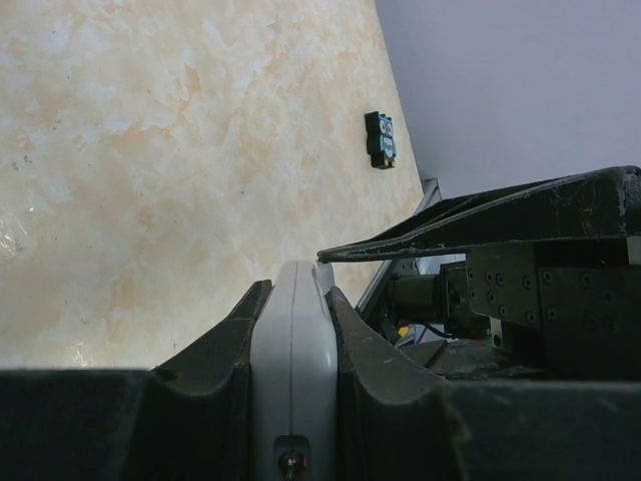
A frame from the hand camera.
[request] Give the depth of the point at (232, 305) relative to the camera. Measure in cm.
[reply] 32.5 cm
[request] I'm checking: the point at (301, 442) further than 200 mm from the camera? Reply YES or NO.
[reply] NO
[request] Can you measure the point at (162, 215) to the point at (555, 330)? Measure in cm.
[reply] 22.6 cm
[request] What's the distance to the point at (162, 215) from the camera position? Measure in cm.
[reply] 27.6 cm
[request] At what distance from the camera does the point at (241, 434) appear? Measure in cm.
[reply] 7.7 cm
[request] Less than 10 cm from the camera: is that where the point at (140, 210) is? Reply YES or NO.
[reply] NO
